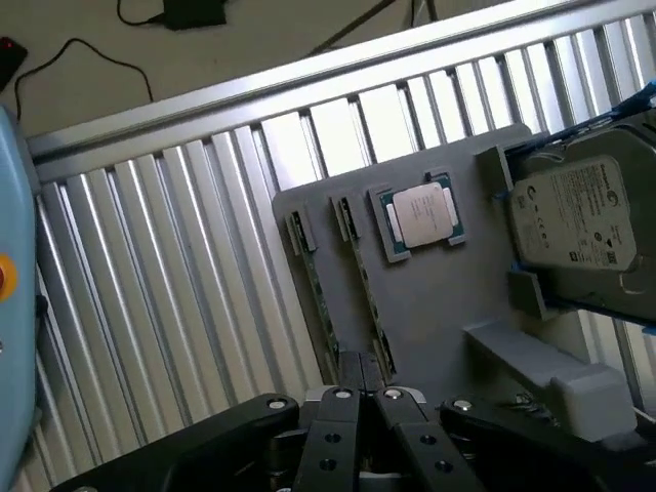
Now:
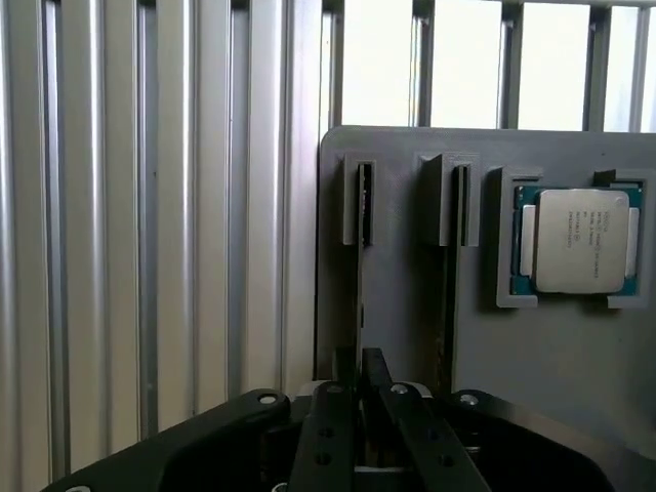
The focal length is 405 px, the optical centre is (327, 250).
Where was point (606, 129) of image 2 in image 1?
[426, 146]
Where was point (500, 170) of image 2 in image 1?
[368, 191]
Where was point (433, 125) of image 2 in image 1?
[329, 175]
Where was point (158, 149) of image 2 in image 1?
[187, 234]
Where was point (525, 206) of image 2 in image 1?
[387, 205]
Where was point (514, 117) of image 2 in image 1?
[373, 155]
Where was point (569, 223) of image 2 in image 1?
[412, 207]
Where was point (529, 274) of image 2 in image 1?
[401, 240]
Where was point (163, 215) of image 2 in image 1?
[201, 268]
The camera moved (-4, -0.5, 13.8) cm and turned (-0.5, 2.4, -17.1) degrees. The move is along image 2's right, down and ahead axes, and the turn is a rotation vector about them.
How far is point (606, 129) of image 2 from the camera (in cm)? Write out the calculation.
In image 1: (426, 146)
Lens distortion: small
With the camera's turn undone = (426, 146) rotated by (0.5, -2.4, 17.1) degrees = (435, 174)
Parallax in x = 435 − 606 = -171 px
Pixels from centre = 435 − 327 = 108 px
Depth = (focal length × move right − pixels from centre × move ahead) ÷ parallax = (405 × (-4) − 108 × 13.8) ÷ (-171) = (-1620 − 1490.4) ÷ (-171) = -3110.4 ÷ (-171) = 18.2 cm
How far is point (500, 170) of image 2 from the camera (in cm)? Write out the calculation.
In image 1: (368, 191)
Lens distortion: small
With the camera's turn undone = (368, 191) rotated by (0.5, -2.4, 17.1) degrees = (367, 200)
Parallax in x = 367 − 500 = -133 px
Pixels from centre = 367 − 327 = 40 px
Depth = (focal length × move right − pixels from centre × move ahead) ÷ parallax = (405 × (-4) − 40 × 13.8) ÷ (-133) = (-1620 − 552) ÷ (-133) = -2172 ÷ (-133) = 16.3 cm
